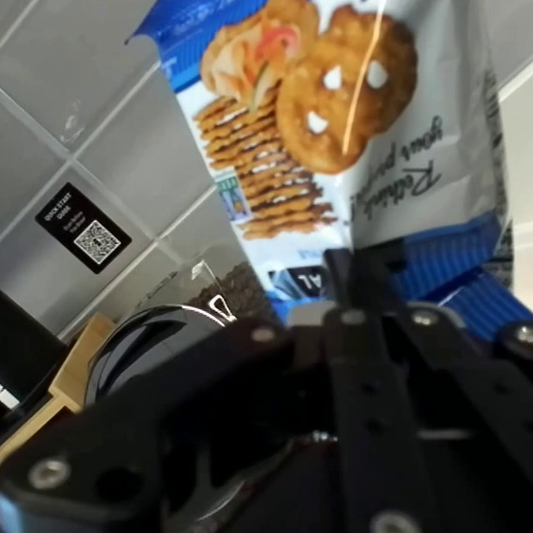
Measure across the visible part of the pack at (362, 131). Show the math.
Physical size ≈ 7.4 cm
Edge pixels: (202, 155), (497, 111)
Size in the image = √((497 − 202)² + (155 − 111)²) = 298 px
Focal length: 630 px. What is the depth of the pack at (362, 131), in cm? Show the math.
Depth = focal length × physical size ÷ size in the image = 630 × 7.4 ÷ 298 = 15.6 cm
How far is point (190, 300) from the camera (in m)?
0.418
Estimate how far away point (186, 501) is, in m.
0.098
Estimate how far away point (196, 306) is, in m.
0.408
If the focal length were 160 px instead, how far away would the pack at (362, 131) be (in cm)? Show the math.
Depth = focal length × physical size ÷ size in the image = 160 × 7.4 ÷ 298 = 4.0 cm
